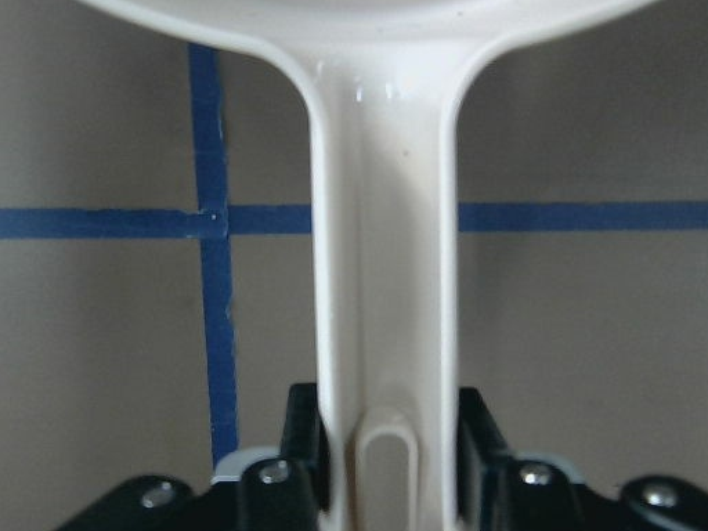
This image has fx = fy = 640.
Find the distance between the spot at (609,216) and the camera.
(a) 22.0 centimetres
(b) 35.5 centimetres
(a) 22.0 centimetres
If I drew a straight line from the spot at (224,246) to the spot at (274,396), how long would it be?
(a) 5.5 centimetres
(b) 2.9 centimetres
(a) 5.5 centimetres
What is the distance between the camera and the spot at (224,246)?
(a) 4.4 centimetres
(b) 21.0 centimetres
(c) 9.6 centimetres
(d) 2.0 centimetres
(b) 21.0 centimetres
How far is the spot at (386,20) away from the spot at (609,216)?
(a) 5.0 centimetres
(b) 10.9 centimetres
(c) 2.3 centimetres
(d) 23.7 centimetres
(b) 10.9 centimetres
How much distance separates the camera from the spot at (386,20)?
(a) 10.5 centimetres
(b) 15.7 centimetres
(b) 15.7 centimetres
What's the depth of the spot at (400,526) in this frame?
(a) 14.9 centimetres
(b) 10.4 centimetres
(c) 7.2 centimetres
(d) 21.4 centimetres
(a) 14.9 centimetres
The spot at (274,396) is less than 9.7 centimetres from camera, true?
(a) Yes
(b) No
(b) No
